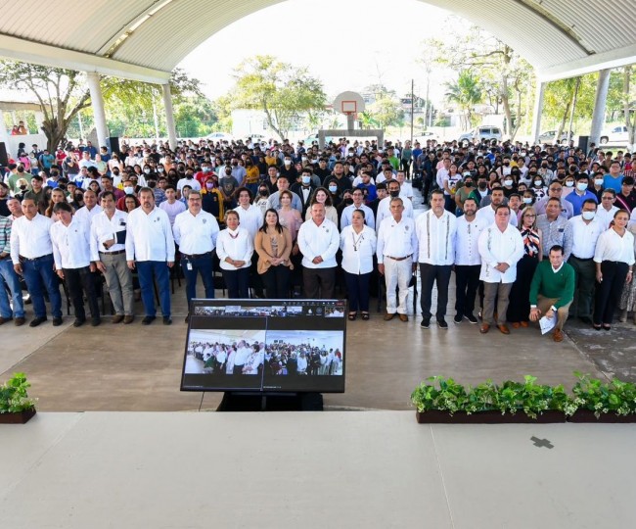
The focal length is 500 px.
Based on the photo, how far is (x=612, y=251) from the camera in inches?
233

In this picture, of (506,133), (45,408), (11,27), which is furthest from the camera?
(506,133)

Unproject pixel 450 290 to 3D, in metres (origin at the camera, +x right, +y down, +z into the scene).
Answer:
(2.05, 0.40, 7.71)

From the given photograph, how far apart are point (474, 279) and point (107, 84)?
2733 cm

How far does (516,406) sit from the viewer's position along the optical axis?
3.15 metres

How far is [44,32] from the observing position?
1471 cm

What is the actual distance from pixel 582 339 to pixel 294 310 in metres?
3.87

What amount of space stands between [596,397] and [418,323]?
10.8 feet

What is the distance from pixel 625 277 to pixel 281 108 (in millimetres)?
31271

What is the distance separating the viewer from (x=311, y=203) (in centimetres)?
687

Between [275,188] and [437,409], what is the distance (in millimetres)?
6959

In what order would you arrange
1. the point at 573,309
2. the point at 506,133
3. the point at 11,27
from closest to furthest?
the point at 573,309, the point at 11,27, the point at 506,133

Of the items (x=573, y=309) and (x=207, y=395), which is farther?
(x=573, y=309)

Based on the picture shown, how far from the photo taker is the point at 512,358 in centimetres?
539

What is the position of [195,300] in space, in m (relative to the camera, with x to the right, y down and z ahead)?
(-0.97, 0.28, 3.96)

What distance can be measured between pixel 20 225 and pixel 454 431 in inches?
229

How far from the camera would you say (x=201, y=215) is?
21.1 ft

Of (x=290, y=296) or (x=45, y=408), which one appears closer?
(x=45, y=408)

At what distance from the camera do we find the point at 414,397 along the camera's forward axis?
326 cm

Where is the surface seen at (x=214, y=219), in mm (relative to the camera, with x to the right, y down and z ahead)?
(-1355, -585, 6559)

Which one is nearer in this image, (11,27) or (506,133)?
(11,27)

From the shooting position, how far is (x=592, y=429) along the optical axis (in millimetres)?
3086

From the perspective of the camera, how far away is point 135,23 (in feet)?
63.0
